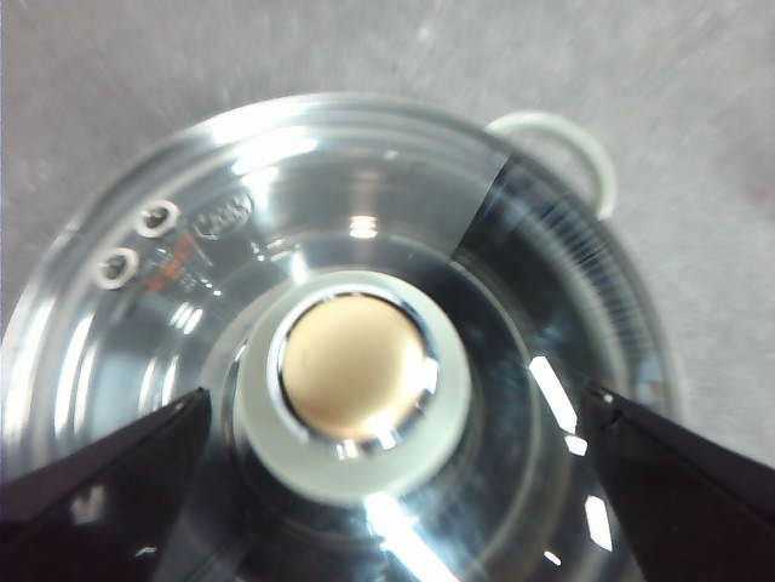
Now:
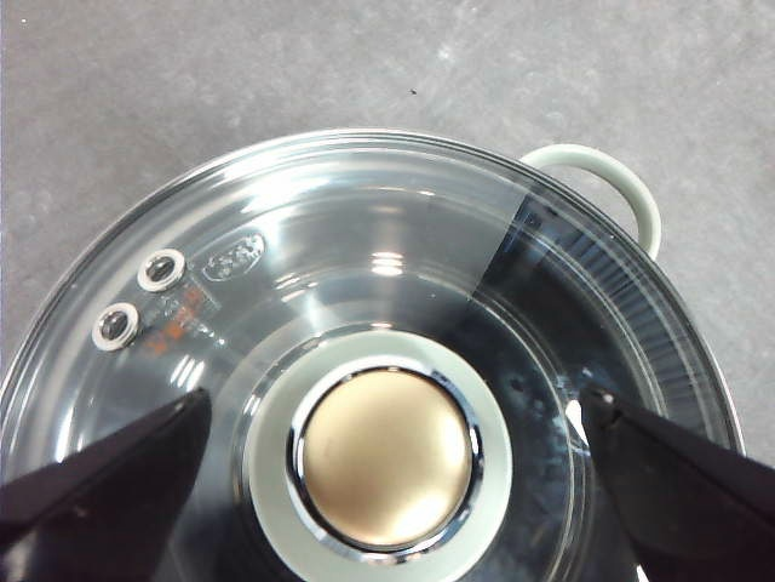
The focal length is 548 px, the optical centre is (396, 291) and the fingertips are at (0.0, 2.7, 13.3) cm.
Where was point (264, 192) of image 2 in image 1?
[251, 153]
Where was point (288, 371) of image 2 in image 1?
[273, 306]
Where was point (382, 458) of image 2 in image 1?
[351, 368]
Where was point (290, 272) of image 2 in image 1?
[277, 233]
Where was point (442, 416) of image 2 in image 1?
[404, 336]
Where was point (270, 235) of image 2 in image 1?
[257, 196]
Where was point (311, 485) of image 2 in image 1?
[291, 390]
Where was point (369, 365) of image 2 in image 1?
[341, 291]
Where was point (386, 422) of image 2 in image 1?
[355, 338]
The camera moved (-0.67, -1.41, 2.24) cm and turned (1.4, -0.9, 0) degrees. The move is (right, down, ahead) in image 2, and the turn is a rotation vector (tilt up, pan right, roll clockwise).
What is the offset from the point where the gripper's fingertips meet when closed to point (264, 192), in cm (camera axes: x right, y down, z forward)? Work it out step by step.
In image 1: (251, 153)
Lens distortion: small
Without the rotation = (251, 153) rotated by (-1.4, 0.9, 0) degrees = (261, 168)
Shift in y = 168 - 192 = -24 px
Pixels from centre = 168 - 291 = -123 px
Depth = (focal length * move down - pixels from centre * move ahead) / shift = (548 * (-1.41) - (-123) * 2.24) / (-24) = (-772.68 - (-275.52)) / (-24) = -497.16 / (-24) = 20.7 cm
Right of the camera = (x - centre x) * depth / focal length = (264 - 396) * 20.7 / 548 = -5.0 cm
Down from the camera = (y - centre y) * depth / focal length = (192 - 291) * 20.7 / 548 = -3.7 cm
From the fingertips = (right, down, depth) - fingertips = (-5.0, -3.7, 20.7) - (0.0, 2.7, 13.3) = (-5.0, -6.4, 7.4) cm
Would closing now pinch that exact spot? no
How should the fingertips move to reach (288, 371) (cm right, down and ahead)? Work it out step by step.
In image 1: (273, 306)
Lens distortion: small
Without the rotation = (273, 306) rotated by (-1.4, 0.9, 0) degrees = (282, 319)
Shift in y = 319 - 371 = -52 px
Pixels from centre = 319 - 291 = 28 px
Depth = (focal length * move down - pixels from centre * move ahead) / shift = (548 * (-1.41) - 28 * 2.24) / (-52) = (-772.68 - 62.72) / (-52) = -835.4 / (-52) = 16.1 cm
Right of the camera = (x - centre x) * depth / focal length = (288 - 396) * 16.1 / 548 = -3.2 cm
Down from the camera = (y - centre y) * depth / focal length = (371 - 291) * 16.1 / 548 = 2.4 cm
From the fingertips = (right, down, depth) - fingertips = (-3.2, 2.4, 16.1) - (0.0, 2.7, 13.3) = (-3.2, -0.3, 2.8) cm
Would closing now pinch that exact spot? no
